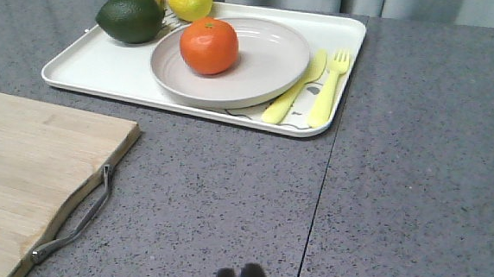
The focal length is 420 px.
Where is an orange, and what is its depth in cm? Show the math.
Position in the image: (209, 43)
Opposite edges: (180, 46), (237, 46)
Size in pixels = 237 - 180 = 57 px
Real size ≈ 7.0 cm
Distance from the camera = focal length * real size / size in pixels = 420 * 7.0 / 57 = 51.6 cm
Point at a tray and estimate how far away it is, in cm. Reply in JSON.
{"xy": [99, 66], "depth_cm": 57.0}
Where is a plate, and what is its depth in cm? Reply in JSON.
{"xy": [275, 53], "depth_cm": 57.2}
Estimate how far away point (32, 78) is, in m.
0.560
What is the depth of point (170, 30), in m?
0.634
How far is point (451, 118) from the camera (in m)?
0.467
